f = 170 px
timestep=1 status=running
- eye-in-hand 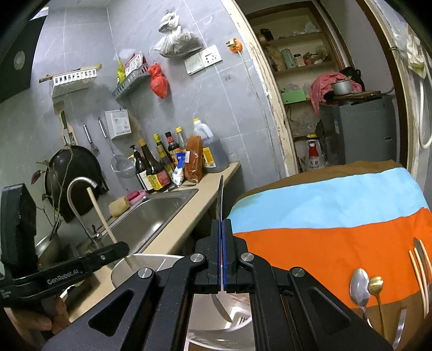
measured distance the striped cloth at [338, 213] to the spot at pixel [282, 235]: 5 inches
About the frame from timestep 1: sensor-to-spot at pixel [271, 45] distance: 52 inches
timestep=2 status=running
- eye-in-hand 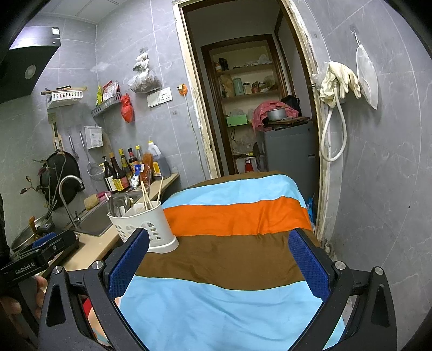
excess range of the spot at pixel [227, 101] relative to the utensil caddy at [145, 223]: 66 inches
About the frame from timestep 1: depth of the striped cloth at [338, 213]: 10 inches
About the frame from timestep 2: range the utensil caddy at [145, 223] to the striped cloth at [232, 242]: 8 inches
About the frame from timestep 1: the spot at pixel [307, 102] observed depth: 59 inches
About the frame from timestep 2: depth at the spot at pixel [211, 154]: 39 inches
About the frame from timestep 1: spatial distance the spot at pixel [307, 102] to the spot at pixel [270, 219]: 70 inches
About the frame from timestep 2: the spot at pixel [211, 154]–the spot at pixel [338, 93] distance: 31 inches
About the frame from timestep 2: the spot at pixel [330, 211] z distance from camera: 38 inches
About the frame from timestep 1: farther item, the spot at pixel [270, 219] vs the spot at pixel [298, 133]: the spot at pixel [298, 133]
